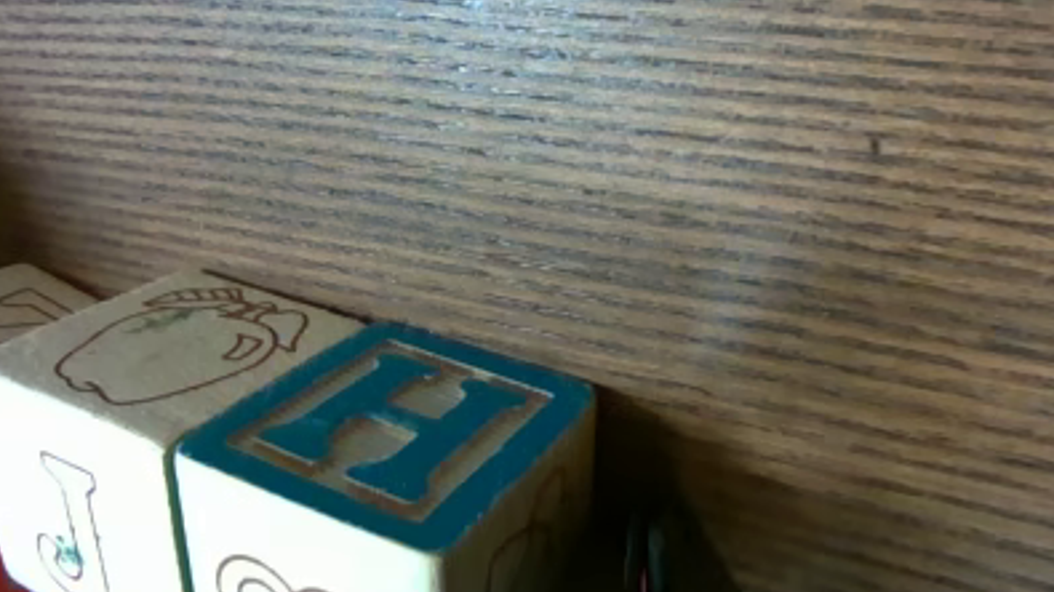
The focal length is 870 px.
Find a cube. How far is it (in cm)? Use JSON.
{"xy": [382, 484], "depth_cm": 7.6}
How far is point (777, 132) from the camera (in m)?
0.078
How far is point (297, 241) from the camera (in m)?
0.105
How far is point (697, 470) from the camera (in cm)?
9.3
